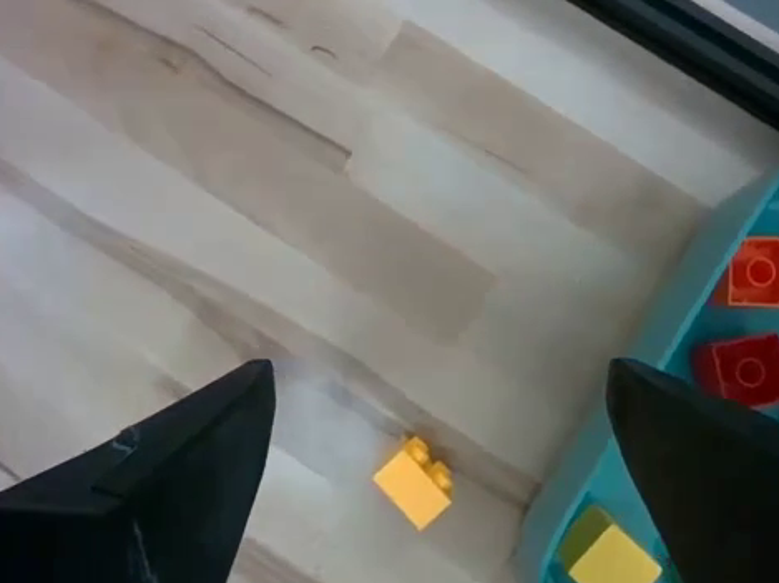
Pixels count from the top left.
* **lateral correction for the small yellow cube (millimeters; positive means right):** -7
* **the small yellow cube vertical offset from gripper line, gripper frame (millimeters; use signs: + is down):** +102
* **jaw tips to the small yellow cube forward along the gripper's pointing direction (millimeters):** 98
